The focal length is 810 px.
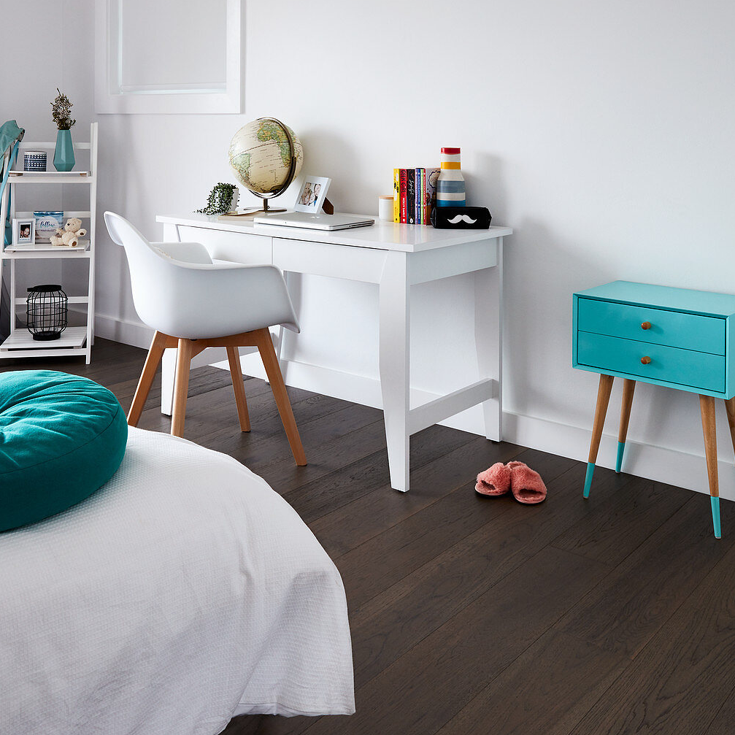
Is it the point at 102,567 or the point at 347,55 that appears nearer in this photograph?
the point at 102,567

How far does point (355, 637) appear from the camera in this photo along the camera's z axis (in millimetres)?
1618

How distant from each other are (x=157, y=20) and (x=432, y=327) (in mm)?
1873

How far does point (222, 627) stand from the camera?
1076 mm

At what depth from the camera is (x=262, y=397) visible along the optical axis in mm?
3095

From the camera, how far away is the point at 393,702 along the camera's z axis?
4.67 feet

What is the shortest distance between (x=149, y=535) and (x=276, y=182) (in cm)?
201

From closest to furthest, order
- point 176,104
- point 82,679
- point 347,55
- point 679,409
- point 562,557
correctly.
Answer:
point 82,679
point 562,557
point 679,409
point 347,55
point 176,104

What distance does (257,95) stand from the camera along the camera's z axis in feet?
10.3

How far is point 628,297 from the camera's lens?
2116mm

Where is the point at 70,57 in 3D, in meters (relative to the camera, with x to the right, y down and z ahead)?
(-1.40, -1.46, 3.84)

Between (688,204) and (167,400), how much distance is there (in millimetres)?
1798

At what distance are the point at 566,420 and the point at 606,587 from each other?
0.82 meters

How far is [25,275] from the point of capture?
13.1 feet

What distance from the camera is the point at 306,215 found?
8.83 ft

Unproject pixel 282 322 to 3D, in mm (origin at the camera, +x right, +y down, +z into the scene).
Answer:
(-259, -135, 2461)

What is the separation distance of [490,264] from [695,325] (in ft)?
2.39

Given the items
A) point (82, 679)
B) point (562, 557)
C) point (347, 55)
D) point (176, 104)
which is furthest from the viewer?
point (176, 104)

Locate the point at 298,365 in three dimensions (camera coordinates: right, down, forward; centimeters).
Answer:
(-27, -1, 320)

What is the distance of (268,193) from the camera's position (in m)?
2.89

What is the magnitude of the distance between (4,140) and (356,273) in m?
2.10

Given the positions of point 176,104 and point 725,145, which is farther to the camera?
point 176,104

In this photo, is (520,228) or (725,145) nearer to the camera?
(725,145)
